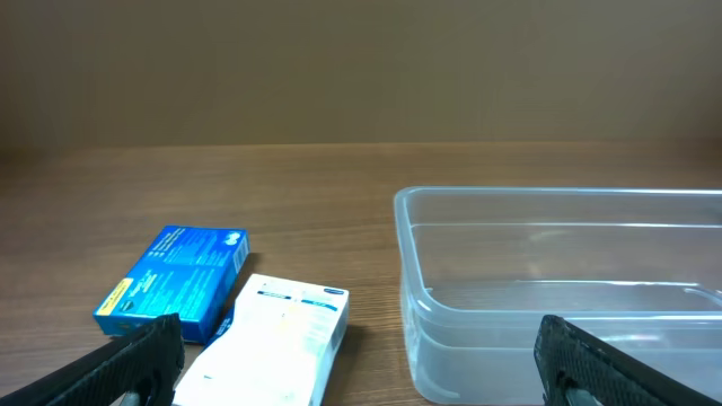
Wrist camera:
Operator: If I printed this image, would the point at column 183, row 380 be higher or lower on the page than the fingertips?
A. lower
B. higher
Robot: A
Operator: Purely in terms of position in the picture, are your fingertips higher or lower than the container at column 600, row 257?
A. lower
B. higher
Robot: A
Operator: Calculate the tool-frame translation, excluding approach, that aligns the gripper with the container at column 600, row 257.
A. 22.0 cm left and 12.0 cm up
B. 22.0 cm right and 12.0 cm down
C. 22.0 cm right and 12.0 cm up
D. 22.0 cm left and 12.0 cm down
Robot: B
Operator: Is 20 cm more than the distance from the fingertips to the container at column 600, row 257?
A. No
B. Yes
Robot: A
